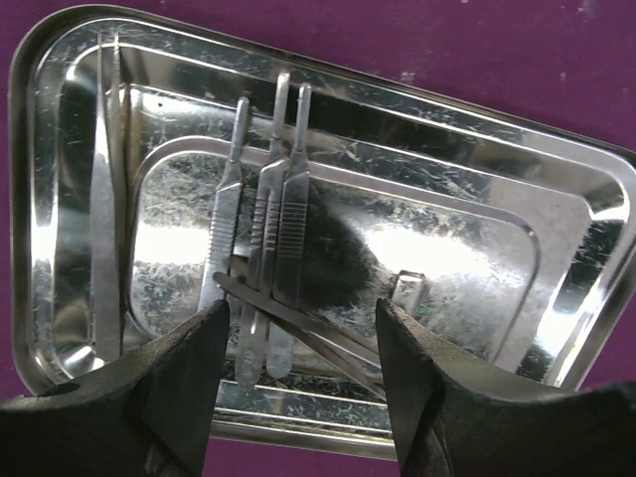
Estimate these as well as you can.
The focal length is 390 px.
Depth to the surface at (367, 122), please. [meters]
~0.143 m
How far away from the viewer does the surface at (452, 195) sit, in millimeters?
~155 mm
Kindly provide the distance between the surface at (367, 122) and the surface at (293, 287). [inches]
~2.8 in
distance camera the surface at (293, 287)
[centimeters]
~16.3 cm
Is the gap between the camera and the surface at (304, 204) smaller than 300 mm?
yes
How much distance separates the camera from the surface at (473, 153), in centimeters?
~14.9 cm
